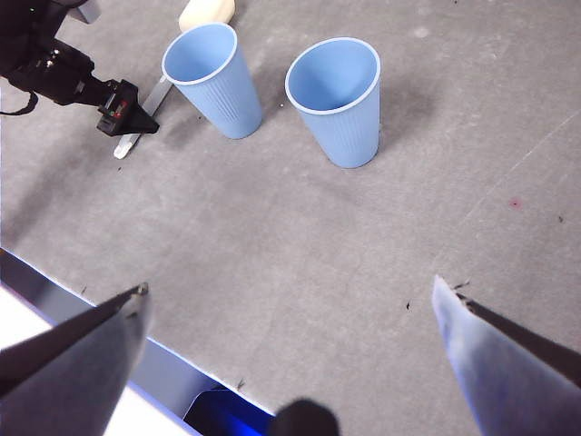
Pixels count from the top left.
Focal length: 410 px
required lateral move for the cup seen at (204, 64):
Left
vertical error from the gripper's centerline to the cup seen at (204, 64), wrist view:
2.6 inches up
